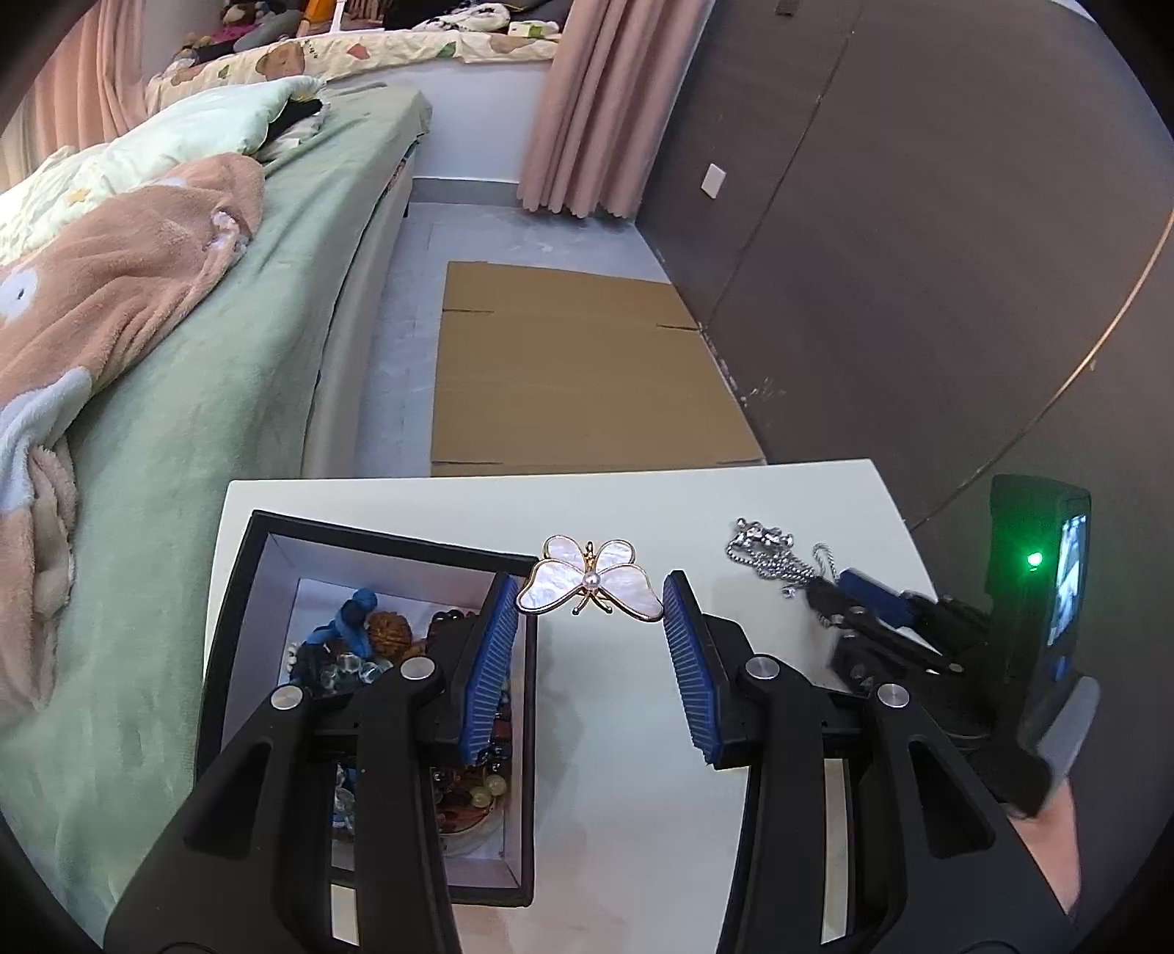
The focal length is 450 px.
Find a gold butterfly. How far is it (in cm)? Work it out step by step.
Location: (569, 571)
Endpoints: (531, 573), (648, 581)
Size in the image = √((648 - 531)² + (581 - 573)²) = 117 px
True size ≈ 3.6 cm
Distance = focal length · true size / size in the image = 450 · 3.6 / 117 = 13.8 cm
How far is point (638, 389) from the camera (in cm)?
99.0
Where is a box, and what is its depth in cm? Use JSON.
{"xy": [295, 571], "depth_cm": 15.9}
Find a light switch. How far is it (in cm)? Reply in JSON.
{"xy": [715, 177], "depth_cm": 104.1}
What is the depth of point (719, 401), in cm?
103.5
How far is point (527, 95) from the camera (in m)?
1.090
